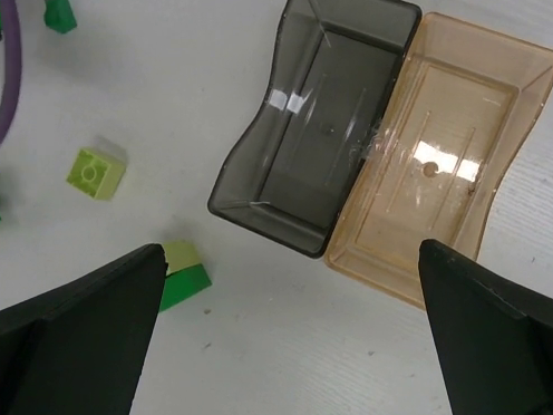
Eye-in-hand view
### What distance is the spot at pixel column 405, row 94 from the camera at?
30.5cm.

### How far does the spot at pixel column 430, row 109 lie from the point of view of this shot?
About 30.4cm.

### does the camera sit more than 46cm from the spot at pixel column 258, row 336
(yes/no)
No.

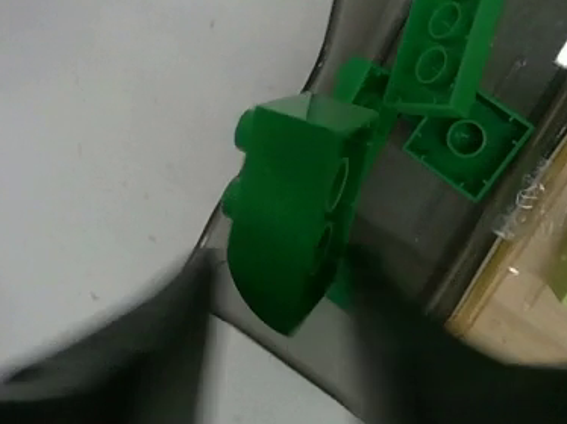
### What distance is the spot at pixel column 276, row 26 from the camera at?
24.5cm.

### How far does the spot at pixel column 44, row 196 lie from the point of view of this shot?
About 30.8cm.

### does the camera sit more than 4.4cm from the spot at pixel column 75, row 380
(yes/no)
Yes.

